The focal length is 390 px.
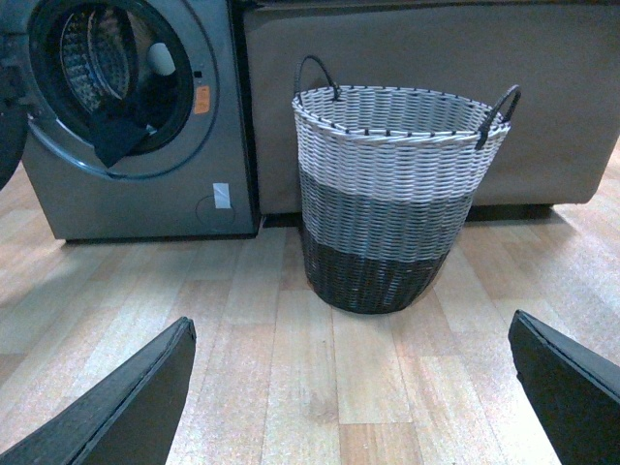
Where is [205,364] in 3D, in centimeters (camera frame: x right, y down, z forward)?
(-20.3, 24.8, 74.8)

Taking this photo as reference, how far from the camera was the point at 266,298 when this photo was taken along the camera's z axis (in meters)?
0.911

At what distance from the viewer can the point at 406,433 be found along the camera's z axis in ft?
2.003

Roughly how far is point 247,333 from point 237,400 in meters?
0.166

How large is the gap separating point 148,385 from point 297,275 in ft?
2.970

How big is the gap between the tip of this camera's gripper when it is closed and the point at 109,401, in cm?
5.4

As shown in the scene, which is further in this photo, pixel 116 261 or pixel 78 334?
pixel 116 261

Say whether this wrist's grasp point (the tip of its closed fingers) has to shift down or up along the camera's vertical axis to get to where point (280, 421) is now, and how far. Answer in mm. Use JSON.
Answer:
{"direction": "down", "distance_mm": 284}

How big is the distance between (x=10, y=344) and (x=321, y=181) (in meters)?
0.733

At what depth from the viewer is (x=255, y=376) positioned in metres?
0.723

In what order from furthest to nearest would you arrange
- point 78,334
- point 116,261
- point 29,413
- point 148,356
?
point 116,261 > point 78,334 > point 29,413 > point 148,356

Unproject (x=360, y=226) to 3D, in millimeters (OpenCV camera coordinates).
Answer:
(95, -21, 730)

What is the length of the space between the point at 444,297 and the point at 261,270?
17.96 inches

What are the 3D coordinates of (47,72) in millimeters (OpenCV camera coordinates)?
(-585, -368, 851)

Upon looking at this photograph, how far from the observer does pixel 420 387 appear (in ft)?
2.255

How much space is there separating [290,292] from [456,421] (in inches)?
17.89

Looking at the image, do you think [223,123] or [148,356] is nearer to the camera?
[148,356]

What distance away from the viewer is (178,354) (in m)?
0.090

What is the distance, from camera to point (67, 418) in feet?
0.218

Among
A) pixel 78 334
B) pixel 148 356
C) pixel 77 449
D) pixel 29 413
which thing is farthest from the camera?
pixel 78 334

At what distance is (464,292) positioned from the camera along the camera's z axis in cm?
90.9

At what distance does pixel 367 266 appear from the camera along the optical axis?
773mm

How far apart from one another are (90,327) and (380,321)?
0.635 m

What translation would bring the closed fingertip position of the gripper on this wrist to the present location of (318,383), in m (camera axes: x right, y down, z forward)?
(0.007, 0.245, 0.606)

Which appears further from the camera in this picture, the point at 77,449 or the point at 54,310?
the point at 54,310

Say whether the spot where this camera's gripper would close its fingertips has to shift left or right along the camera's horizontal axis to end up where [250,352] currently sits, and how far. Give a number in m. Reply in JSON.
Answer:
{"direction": "left", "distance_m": 0.129}

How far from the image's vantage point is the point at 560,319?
32.55 inches
